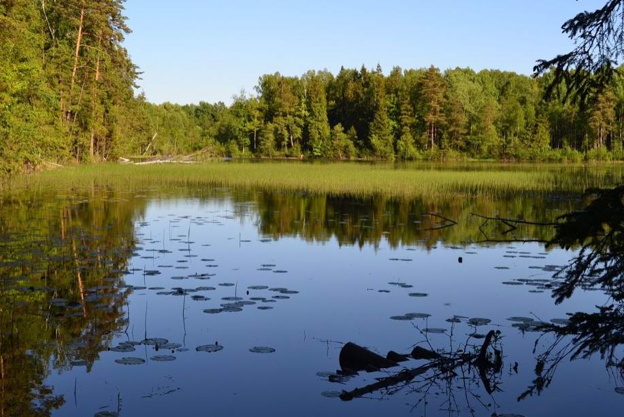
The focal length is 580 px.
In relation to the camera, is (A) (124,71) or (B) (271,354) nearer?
(B) (271,354)

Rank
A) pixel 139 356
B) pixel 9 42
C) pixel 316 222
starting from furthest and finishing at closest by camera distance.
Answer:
pixel 9 42 > pixel 316 222 > pixel 139 356

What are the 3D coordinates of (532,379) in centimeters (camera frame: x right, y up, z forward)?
(226, -175, 595)

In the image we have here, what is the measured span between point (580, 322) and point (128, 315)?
5.43m

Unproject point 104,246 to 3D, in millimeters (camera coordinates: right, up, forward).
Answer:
(-4534, -833, 12664)

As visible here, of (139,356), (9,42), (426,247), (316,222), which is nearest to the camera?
(139,356)

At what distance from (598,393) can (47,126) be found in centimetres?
3243

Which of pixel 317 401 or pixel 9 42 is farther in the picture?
pixel 9 42

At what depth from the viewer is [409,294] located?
923 centimetres

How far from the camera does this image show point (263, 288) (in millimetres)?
9445

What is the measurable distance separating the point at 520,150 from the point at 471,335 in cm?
7610

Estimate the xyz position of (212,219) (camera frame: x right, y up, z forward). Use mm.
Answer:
(-3115, -341, 18172)

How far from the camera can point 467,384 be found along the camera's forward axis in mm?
5793

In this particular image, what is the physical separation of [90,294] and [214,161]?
51.1 meters

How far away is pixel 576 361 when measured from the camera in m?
6.56

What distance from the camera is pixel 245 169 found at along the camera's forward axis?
42531 mm

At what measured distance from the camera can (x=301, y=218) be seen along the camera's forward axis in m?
18.7

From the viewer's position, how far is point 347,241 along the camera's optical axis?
47.6 ft

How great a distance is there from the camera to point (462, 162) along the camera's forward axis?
71125mm

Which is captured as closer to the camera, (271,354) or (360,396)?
(360,396)

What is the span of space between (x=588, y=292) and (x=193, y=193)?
20.0 metres

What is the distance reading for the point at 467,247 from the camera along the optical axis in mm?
13977

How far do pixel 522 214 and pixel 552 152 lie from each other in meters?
63.1
